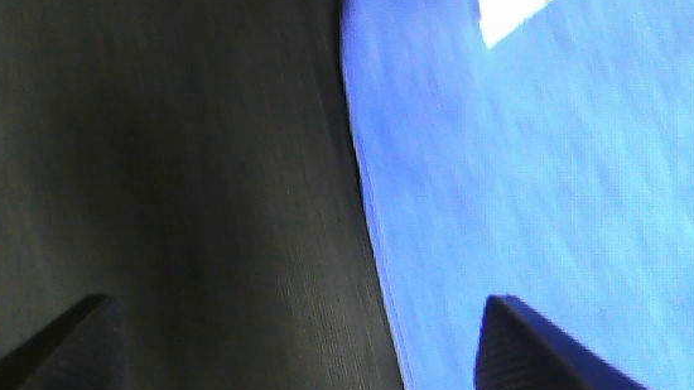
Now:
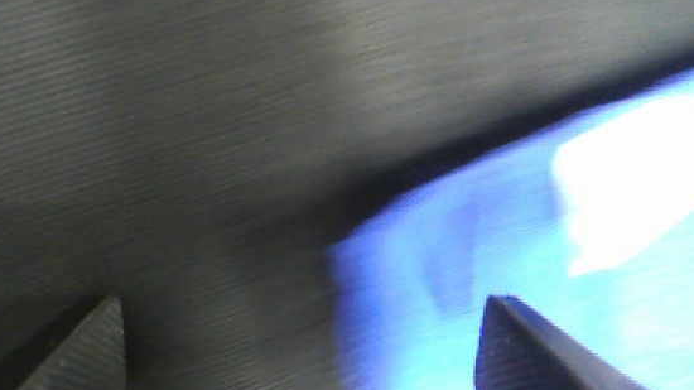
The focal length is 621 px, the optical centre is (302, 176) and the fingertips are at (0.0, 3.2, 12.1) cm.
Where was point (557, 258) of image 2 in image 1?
[476, 28]
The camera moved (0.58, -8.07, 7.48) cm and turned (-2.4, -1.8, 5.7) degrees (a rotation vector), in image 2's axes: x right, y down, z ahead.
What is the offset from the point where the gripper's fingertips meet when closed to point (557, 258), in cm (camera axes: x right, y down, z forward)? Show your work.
Match in image 1: (476, 28)
Lens distortion: small
Corrected for the turn = (476, 28) rotated by (2.4, 1.8, -5.7) degrees = (482, -19)
Disparity in y = -19 - 258 = -277 px
Pixels from centre = -19 - 176 = -195 px
Depth = (focal length × move down - pixels from centre × move ahead) / disparity = (621 × (-8.07) - (-195) × 7.48) / (-277) = (-5011.47 - (-1458.6)) / (-277) = -3552.87 / (-277) = 12.8 cm
Right of the camera = (x - centre x) × depth / focal length = (557 - 302) × 12.8 / 621 = 5.3 cm
Down from the camera = (y - centre y) × depth / focal length = (258 - 176) × 12.8 / 621 = 1.7 cm
From the fingertips = (right, down, depth) - fingertips = (5.3, 1.7, 12.8) - (0.0, 3.2, 12.1) = (5.3, -1.5, 0.7) cm
Between the fingers? no
